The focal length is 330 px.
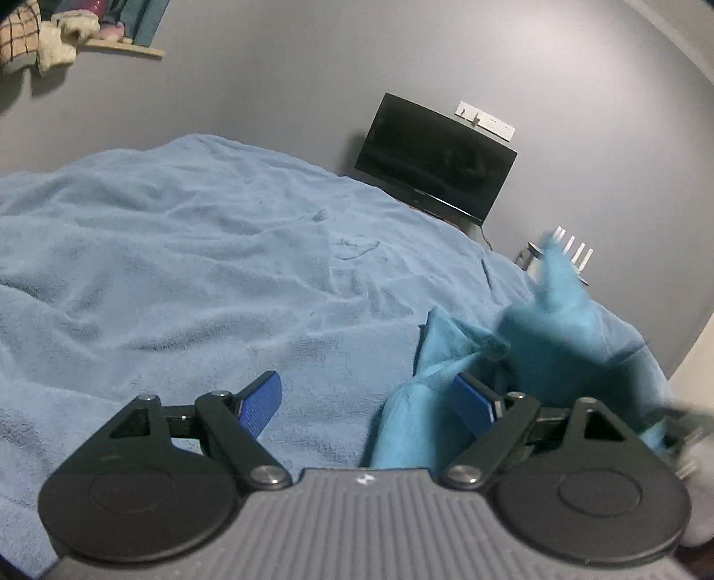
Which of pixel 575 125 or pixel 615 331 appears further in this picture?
pixel 575 125

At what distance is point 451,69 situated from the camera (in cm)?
159.8

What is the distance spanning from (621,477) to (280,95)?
2387 mm

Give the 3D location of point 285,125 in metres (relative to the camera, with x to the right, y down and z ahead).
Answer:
(-0.514, -1.205, 1.921)

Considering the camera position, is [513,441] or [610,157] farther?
[610,157]

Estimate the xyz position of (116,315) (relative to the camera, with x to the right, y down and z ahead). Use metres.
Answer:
(-0.207, 0.007, 0.222)

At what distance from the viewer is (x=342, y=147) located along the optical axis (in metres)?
1.921

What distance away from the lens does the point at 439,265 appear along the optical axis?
0.702m

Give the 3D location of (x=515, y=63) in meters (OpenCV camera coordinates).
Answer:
(0.950, -1.516, 1.479)

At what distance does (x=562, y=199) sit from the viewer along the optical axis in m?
1.745

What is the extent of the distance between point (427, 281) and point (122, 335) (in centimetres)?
48.2

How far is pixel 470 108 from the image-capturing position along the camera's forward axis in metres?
1.676

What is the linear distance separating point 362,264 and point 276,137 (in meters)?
1.881

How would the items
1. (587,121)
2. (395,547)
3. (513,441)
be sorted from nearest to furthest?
(395,547) → (513,441) → (587,121)

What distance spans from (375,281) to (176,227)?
0.293 metres

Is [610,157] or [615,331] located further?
[610,157]

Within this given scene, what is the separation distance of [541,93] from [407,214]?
1.560 m

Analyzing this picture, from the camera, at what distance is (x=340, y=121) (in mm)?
1860

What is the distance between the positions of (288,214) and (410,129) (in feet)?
4.845

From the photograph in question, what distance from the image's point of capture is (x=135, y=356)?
0.680ft

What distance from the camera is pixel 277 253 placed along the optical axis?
43.9 centimetres

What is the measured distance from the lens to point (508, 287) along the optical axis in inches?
32.22

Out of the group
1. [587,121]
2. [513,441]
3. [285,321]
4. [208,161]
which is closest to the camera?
[513,441]
